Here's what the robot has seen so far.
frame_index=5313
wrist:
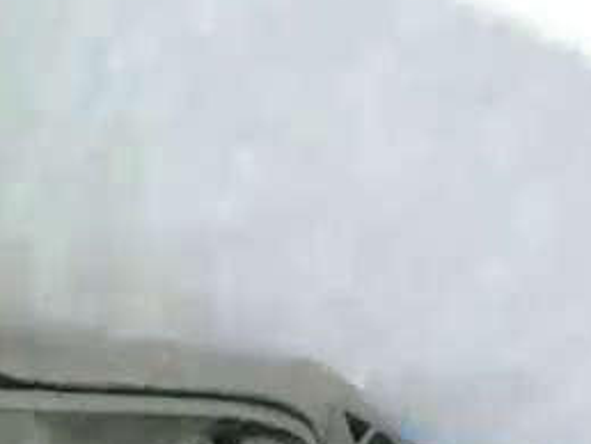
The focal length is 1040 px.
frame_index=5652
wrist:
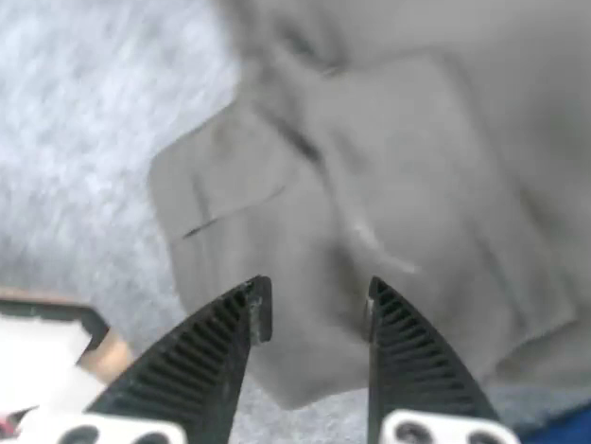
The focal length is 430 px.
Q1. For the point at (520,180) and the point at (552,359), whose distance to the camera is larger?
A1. the point at (552,359)

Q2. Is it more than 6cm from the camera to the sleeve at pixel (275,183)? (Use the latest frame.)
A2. yes

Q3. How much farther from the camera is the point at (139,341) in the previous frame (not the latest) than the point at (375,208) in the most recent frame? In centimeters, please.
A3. 24.3cm

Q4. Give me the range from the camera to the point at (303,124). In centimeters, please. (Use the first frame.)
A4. 48.4cm

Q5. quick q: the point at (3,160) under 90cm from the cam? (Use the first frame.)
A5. yes

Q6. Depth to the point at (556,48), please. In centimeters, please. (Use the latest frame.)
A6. 13.2cm

